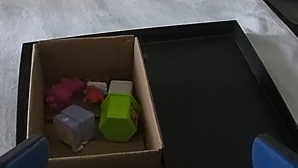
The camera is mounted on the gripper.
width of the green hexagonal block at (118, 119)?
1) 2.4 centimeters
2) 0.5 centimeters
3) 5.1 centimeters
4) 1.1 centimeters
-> 3) 5.1 centimeters
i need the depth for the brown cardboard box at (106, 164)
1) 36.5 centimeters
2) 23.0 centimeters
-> 1) 36.5 centimeters
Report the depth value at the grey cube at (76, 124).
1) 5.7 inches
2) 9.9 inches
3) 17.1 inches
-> 3) 17.1 inches
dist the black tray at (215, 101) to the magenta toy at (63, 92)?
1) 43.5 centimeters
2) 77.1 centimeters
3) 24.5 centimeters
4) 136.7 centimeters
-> 3) 24.5 centimeters
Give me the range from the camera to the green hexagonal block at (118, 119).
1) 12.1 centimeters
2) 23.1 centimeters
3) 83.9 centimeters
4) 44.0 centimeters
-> 4) 44.0 centimeters
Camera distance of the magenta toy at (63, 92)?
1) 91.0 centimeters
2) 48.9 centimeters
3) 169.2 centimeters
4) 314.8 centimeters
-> 2) 48.9 centimeters
